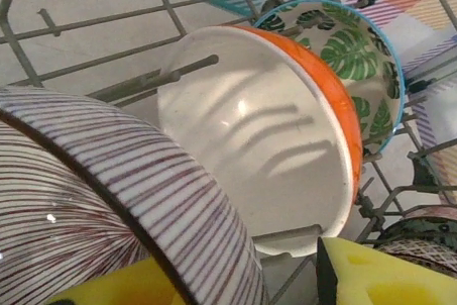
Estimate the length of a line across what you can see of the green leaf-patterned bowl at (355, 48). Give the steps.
Actual span ≈ 10.4 cm
Edge pixels: (294, 1), (398, 122)
Span in pixels = √((398 - 294)² + (122 - 1)²) = 160 px
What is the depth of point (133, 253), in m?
0.130
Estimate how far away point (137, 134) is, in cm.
7.7
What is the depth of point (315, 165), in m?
0.212
